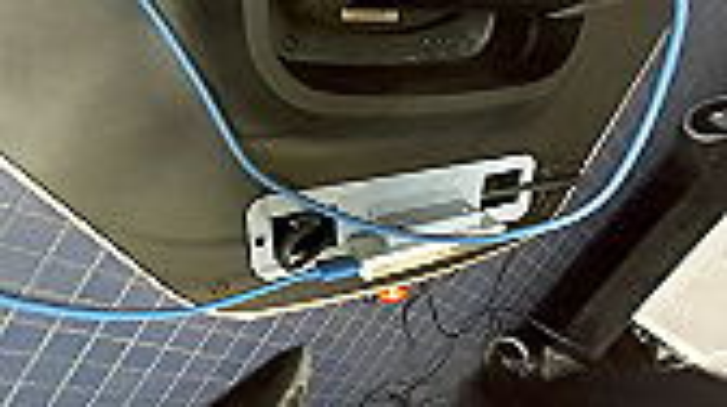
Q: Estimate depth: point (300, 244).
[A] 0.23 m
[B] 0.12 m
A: [A] 0.23 m
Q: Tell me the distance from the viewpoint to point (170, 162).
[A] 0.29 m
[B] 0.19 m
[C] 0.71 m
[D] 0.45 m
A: [B] 0.19 m
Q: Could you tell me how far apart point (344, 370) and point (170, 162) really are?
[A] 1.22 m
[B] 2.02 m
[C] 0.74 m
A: [C] 0.74 m
